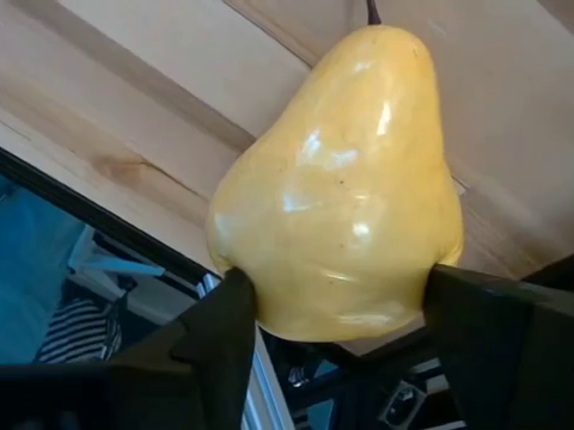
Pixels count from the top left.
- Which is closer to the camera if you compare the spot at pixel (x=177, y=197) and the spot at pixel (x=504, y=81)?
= spot at pixel (x=504, y=81)
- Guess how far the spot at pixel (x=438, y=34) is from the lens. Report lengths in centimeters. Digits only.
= 10.1
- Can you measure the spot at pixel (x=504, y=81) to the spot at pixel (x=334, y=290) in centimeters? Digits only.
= 7.4
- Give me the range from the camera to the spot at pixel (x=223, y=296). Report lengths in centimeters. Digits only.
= 8.4
